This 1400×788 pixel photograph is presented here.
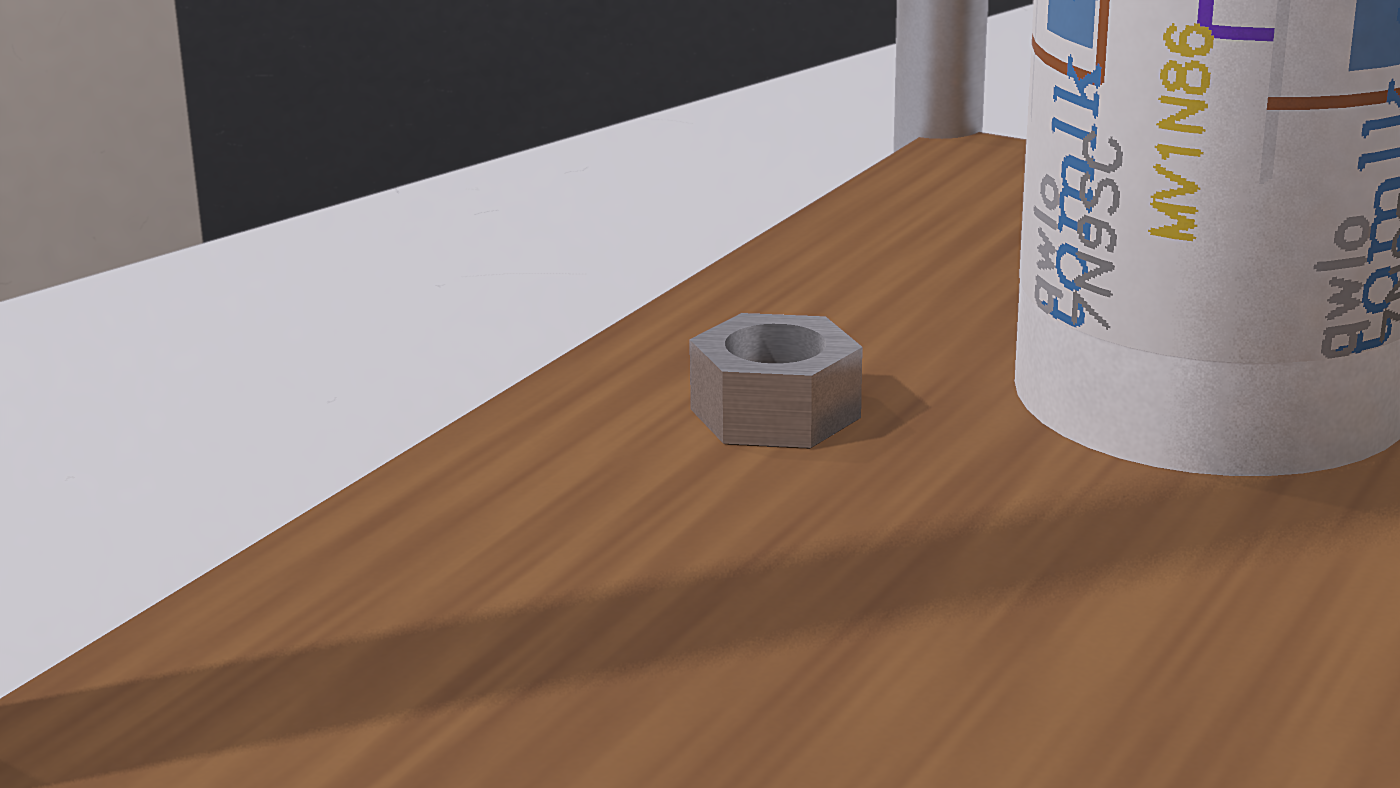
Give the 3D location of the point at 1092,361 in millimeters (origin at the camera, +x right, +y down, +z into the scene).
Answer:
(48, -4, 262)

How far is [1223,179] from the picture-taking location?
244 millimetres

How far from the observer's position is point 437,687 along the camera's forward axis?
0.218 m

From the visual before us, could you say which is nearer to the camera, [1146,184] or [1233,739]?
[1233,739]

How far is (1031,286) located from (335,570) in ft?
0.311

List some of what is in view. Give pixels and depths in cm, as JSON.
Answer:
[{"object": "nut", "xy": [773, 390], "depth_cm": 26.4}]

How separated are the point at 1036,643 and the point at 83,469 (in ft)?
0.475

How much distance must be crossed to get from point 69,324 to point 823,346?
0.141 meters

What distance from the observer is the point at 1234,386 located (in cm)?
25.4

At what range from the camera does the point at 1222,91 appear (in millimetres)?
240

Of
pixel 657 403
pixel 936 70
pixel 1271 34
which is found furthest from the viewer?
pixel 936 70

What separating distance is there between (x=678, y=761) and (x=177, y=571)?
0.095m

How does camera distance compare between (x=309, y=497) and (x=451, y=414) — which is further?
(x=451, y=414)

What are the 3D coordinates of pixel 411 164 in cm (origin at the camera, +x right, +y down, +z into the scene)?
(-42.4, -33.8, 313.6)

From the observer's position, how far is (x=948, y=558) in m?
0.241

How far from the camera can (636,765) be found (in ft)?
0.671

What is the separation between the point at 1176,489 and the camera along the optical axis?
256 mm

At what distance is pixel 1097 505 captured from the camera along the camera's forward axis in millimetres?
252
